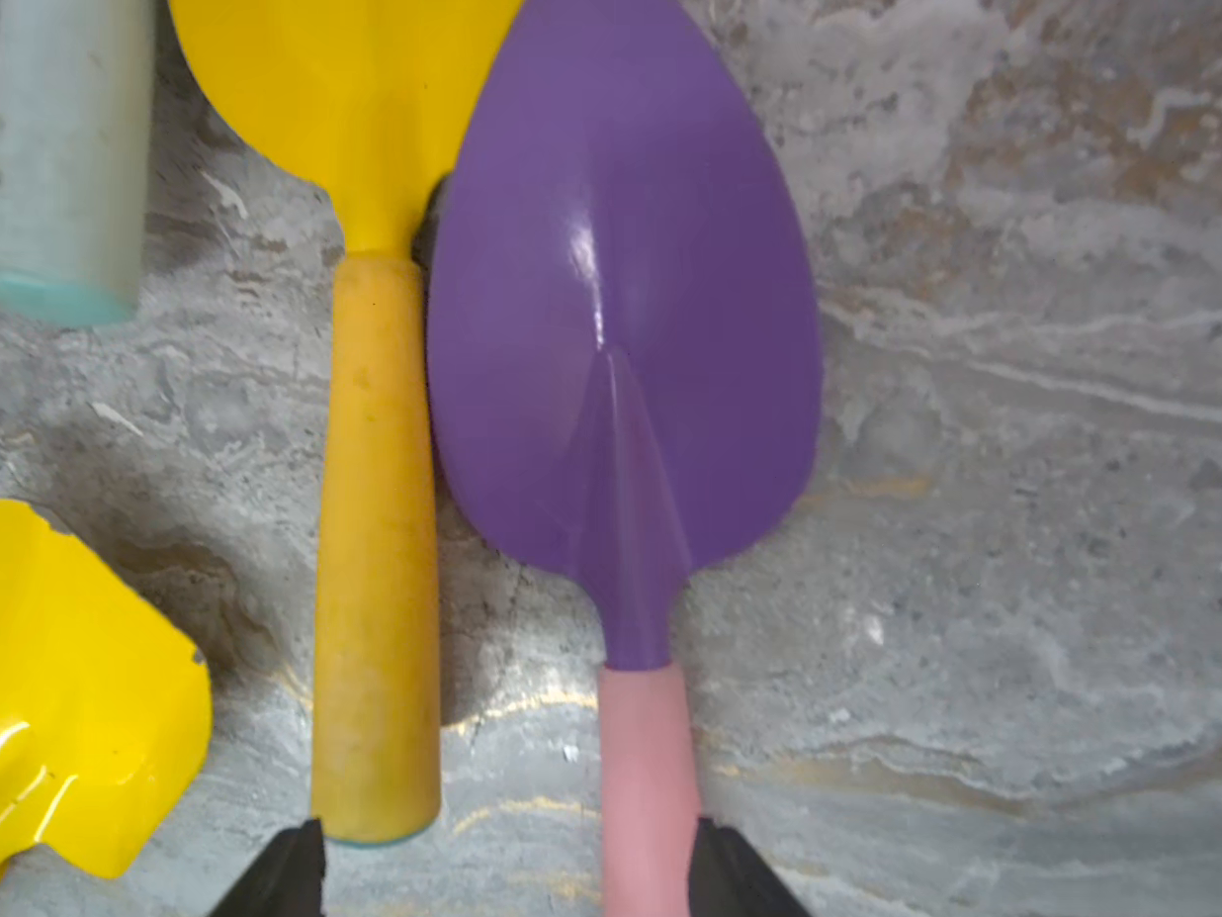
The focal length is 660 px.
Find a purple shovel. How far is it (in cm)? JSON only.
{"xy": [618, 260], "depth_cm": 12.0}
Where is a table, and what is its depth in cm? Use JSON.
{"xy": [1091, 620], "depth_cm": 12.4}
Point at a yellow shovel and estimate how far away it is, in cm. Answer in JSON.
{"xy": [372, 515], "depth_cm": 12.4}
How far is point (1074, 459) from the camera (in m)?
0.120
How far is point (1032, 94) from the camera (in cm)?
11.3
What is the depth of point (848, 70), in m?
0.118
